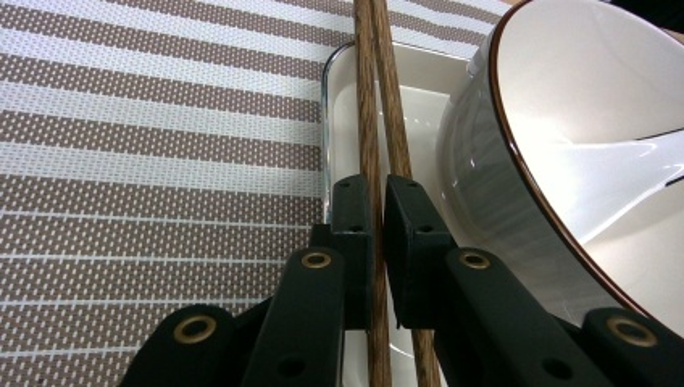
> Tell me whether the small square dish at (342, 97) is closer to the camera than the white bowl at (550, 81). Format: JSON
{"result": false}
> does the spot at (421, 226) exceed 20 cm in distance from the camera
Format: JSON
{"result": false}
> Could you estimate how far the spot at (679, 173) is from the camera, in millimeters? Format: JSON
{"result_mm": 115}
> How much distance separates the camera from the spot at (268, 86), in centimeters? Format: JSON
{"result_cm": 14.5}
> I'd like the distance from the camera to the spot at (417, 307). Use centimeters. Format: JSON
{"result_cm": 8.0}
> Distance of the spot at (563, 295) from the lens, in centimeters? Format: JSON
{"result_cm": 7.7}
